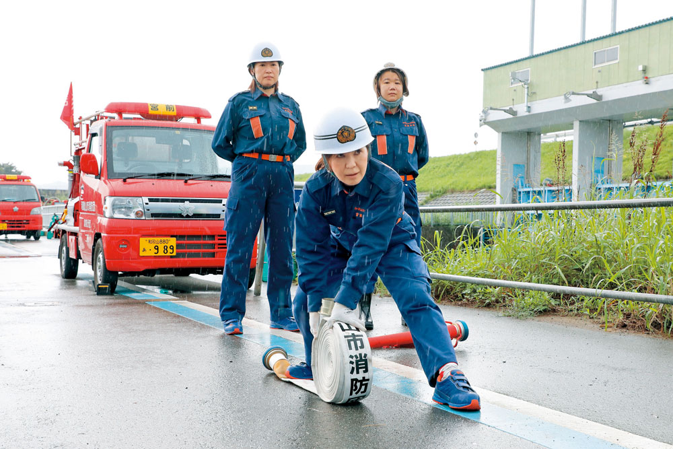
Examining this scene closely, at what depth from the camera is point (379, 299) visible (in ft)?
23.9

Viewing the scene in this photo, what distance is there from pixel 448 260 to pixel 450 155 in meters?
43.5

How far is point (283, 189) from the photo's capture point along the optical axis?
17.7 ft

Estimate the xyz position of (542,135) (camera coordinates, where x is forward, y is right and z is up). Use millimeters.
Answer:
(31359, 9715, 4184)

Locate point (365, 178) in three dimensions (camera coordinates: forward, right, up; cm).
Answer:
(325, 14, 22)

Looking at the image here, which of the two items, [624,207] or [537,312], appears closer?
[624,207]

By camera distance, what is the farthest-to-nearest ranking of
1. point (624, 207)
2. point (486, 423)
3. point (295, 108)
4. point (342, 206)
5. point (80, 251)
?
1. point (80, 251)
2. point (295, 108)
3. point (624, 207)
4. point (342, 206)
5. point (486, 423)

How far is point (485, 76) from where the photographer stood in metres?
31.1

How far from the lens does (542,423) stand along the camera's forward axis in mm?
2828

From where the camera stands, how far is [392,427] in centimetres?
281

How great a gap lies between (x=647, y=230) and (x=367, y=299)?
7.78 ft

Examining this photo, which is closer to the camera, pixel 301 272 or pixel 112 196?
pixel 301 272

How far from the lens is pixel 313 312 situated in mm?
3312

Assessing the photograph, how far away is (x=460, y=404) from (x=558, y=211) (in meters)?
3.77

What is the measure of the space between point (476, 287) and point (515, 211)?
0.94 meters

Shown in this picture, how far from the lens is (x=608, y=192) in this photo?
20.7 ft

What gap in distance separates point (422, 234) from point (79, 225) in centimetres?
449

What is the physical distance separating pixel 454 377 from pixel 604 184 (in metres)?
4.28

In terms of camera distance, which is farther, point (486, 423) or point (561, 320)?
point (561, 320)

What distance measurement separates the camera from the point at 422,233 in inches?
305

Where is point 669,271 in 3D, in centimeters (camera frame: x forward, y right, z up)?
(487, 243, -34)

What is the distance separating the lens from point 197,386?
11.5 ft

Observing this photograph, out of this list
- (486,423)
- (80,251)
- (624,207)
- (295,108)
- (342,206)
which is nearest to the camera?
(486,423)
